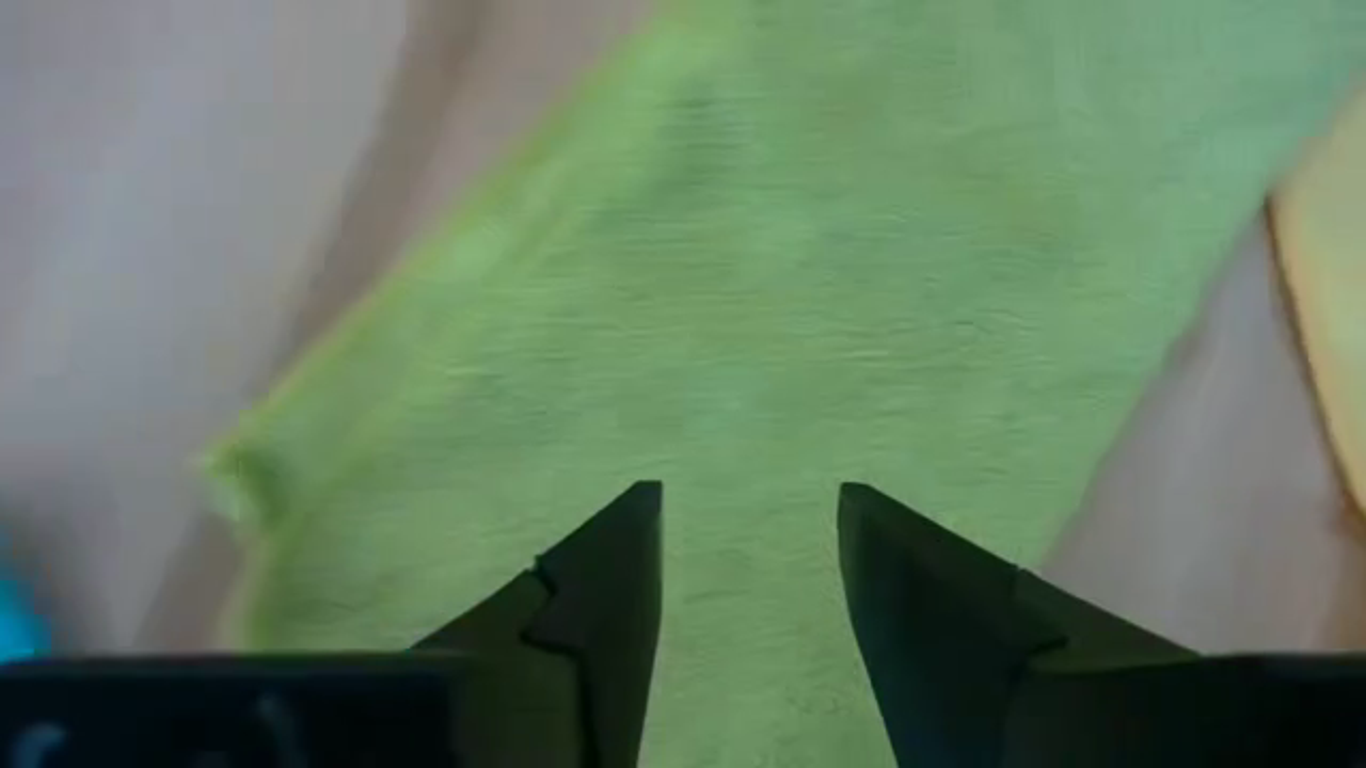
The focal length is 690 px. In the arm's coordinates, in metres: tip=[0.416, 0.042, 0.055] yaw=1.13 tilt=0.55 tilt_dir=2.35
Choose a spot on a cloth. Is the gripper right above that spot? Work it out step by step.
Cloth: at (1315, 203)
Spot straight below the gripper: (693, 509)
Error right in the picture ~ 0.176 m
Error up in the picture ~ 0.084 m
Picture right, in the arm's axes = (cos(yaw), sin(yaw)) = (cos(1.13), sin(1.13)) = (0.427, 0.904)
Picture up, in the arm's axes = (-sin(yaw), cos(yaw)) = (-0.904, 0.427)
Move = error right * picture right + error up * picture up = 0.176 * (0.427, 0.904) + 0.084 * (-0.904, 0.427) = (-0.001, 0.195) m
Target = tip + move = (0.416, 0.042) + (-0.001, 0.195) = (0.415, 0.237) m
Distance to move = sqrt((-0.001)**2 + 0.195**2) = 0.195 m
Lined up (within 0.02 m)? 0.195 >= 0.02, so no
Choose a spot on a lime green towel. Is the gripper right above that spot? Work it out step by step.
Lime green towel: at (827, 267)
Spot straight below the gripper: (693, 509)
Error right in the picture ~ 0.031 m
Error up in the picture ~ 0.057 m
Picture right, in the arm's axes = (cos(yaw), sin(yaw)) = (cos(1.13), sin(1.13)) = (0.427, 0.904)
Picture up, in the arm's axes = (-sin(yaw), cos(yaw)) = (-0.904, 0.427)
Move = error right * picture right + error up * picture up = 0.031 * (0.427, 0.904) + 0.057 * (-0.904, 0.427) = (-0.038, 0.052) m
Target = tip + move = (0.416, 0.042) + (-0.038, 0.052) = (0.378, 0.094) m
Distance to move = sqrt((-0.038)**2 + 0.052**2) = 0.064 m
Lined up (within 0.02 m)? 0.064 >= 0.02, so no
